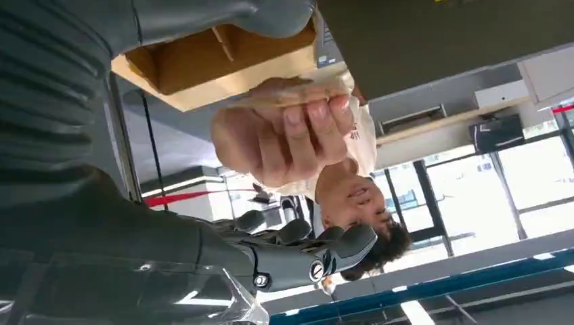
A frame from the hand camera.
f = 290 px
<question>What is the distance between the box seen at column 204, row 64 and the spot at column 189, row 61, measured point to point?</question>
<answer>1.8 cm</answer>
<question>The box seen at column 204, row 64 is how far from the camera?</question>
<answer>33.1 cm</answer>
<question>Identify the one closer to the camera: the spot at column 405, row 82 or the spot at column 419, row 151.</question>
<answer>the spot at column 405, row 82</answer>
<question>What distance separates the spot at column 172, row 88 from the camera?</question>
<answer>33.5 cm</answer>
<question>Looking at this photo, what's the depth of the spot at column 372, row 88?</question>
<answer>32.5 cm</answer>
